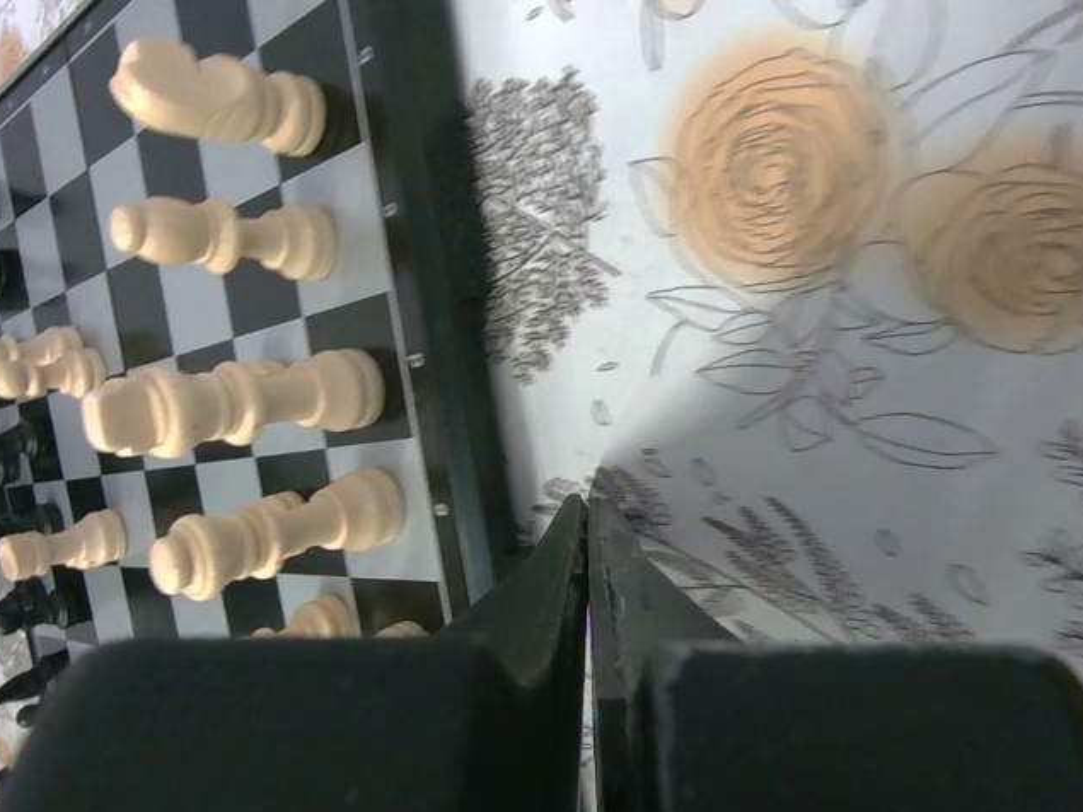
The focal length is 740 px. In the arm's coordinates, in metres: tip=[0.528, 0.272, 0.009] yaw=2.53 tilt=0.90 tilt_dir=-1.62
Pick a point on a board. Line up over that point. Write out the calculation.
Board: pixel (50, 140)
Where the gripper would land: (604, 504)
Error right in the picture ≈ -0.204 m
Error up in the picture ≈ 0.096 m
Picture right, in the arm's axes = (cos(yaw), sin(yaw)) = (cos(2.53), sin(2.53)) = (-0.819, 0.574)
Picture up, in the arm's axes = (-sin(yaw), cos(yaw)) = (-0.574, -0.819)
Move = error right · picture right + error up · picture up = -0.204 · (-0.819, 0.574) + 0.096 · (-0.574, -0.819) = (0.112, -0.196) m
New position = tip + move = (0.528, 0.272) + (0.112, -0.196) = (0.640, 0.076) m
Length of the move = √(0.112² + (-0.196)²) = 0.226 m
Lined up already (within 0.02 m)? 0.226 ≥ 0.02, so no
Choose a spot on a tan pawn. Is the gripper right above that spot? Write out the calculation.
Tan pawn: pixel (86, 546)
Where the gripper would land: (604, 504)
Error right in the picture ≈ -0.189 m
Error up in the picture ≈ -0.036 m
Picture right, in the arm's axes = (cos(yaw), sin(yaw)) = (cos(2.53), sin(2.53)) = (-0.819, 0.574)
Picture up, in the arm's axes = (-sin(yaw), cos(yaw)) = (-0.574, -0.819)
Move = error right · picture right + error up · picture up = -0.189 · (-0.819, 0.574) + (-0.036) · (-0.574, -0.819) = (0.175, -0.079) m
New position = tip + move = (0.528, 0.272) + (0.175, -0.079) = (0.703, 0.193) m
Length of the move = √(0.175² + (-0.079)²) = 0.192 m
Lined up (within 0.02 m)? 0.192 ≥ 0.02, so no
